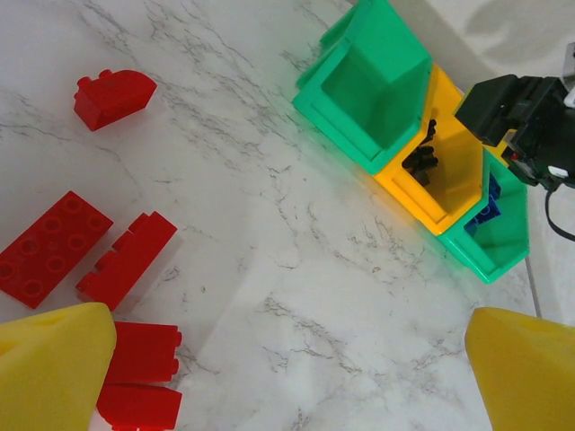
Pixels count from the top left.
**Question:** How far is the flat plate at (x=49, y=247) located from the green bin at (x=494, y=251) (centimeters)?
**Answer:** My estimate is 50.9cm.

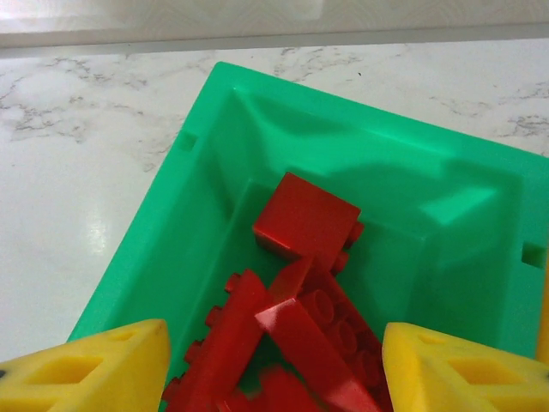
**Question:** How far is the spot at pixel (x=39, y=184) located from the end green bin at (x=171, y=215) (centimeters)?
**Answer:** My estimate is 13.3cm.

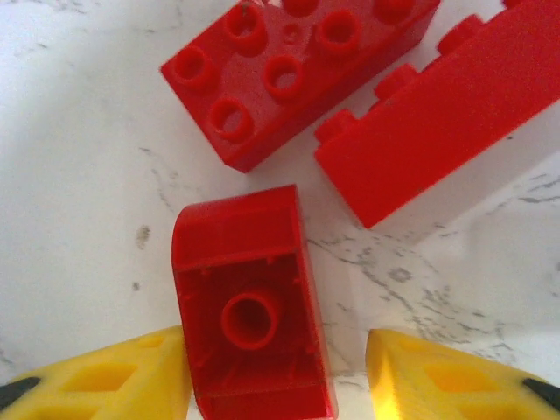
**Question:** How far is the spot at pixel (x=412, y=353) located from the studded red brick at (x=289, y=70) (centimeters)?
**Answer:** My estimate is 7.0cm.

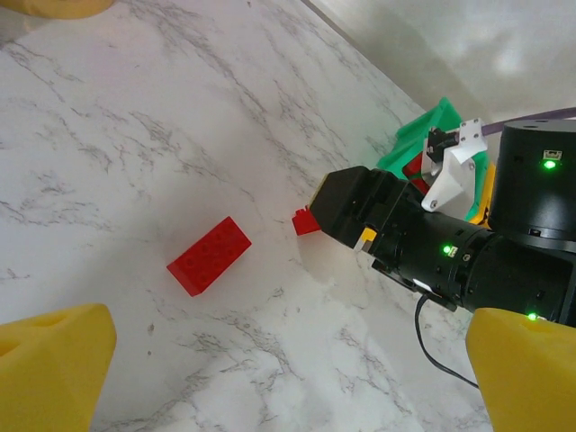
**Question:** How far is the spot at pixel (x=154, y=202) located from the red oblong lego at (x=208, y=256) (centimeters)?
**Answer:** My estimate is 6.4cm.

